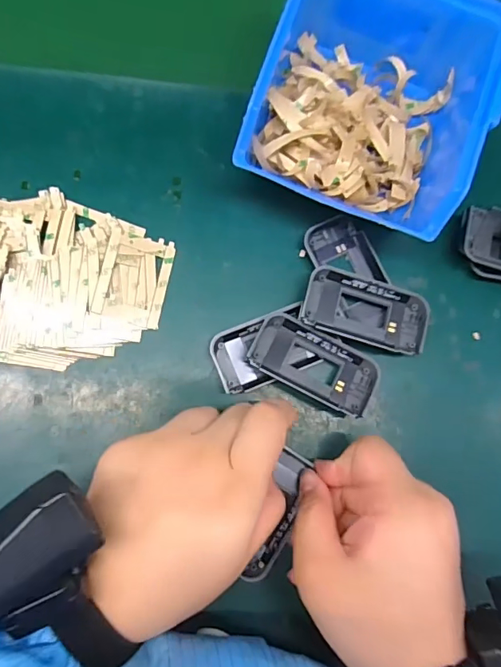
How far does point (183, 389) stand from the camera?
282 millimetres

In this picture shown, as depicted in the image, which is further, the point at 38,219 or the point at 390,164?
the point at 390,164

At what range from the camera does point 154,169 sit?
300 millimetres

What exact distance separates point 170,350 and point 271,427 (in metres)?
0.090

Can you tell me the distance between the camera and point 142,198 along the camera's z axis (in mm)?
297

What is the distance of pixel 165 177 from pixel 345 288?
13.0 centimetres

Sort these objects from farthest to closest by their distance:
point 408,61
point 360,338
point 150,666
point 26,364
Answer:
point 408,61 > point 360,338 > point 26,364 > point 150,666

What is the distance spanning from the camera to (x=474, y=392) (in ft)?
1.024

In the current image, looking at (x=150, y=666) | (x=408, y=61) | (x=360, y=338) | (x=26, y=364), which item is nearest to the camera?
(x=150, y=666)

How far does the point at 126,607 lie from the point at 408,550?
5.09 inches

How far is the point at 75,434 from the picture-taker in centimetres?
26.7

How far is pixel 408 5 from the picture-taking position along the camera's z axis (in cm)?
29.6

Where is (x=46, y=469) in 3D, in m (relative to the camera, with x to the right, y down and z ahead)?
(-0.117, 0.078, 0.261)

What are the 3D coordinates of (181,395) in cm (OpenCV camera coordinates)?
(-4.2, 3.7, 28.1)

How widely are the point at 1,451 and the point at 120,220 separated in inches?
5.99

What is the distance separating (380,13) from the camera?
0.307 m

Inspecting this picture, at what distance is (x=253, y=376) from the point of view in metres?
0.286

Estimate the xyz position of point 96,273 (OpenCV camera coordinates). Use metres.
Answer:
(-0.089, -0.034, 0.273)

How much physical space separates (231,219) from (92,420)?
0.148 meters

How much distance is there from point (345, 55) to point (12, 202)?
0.757ft

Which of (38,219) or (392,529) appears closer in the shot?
(392,529)

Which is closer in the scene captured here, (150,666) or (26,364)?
(150,666)

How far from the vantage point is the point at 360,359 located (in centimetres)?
29.0
